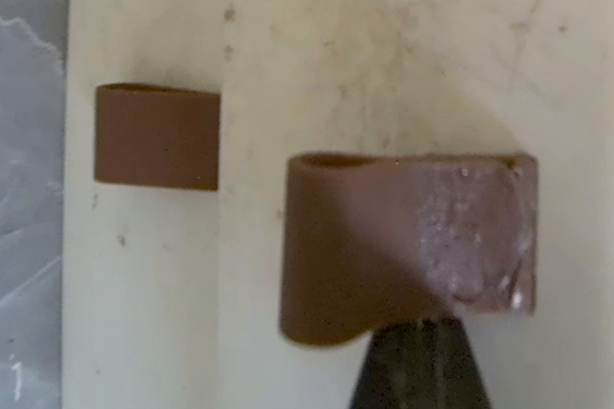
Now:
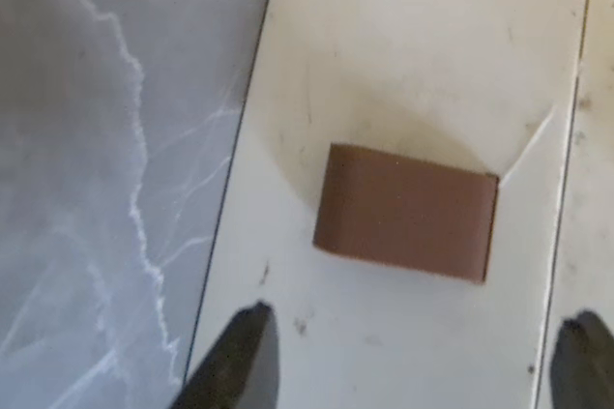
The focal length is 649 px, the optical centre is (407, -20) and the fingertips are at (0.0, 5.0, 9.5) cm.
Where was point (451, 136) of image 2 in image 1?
[197, 61]
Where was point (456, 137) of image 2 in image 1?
[201, 62]
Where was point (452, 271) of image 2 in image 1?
[196, 185]
